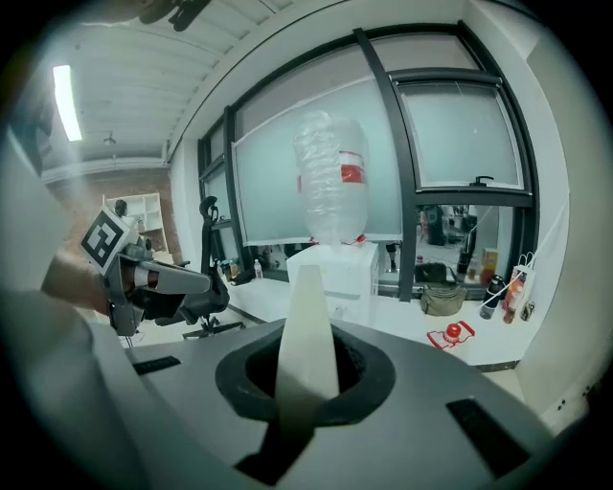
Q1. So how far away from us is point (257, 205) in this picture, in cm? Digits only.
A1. 145

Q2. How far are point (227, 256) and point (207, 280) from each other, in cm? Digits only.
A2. 225

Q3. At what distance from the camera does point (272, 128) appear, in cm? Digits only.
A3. 114

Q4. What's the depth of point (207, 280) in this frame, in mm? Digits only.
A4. 185

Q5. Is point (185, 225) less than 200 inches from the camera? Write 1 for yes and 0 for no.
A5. 1

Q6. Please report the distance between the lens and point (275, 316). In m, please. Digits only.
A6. 1.15

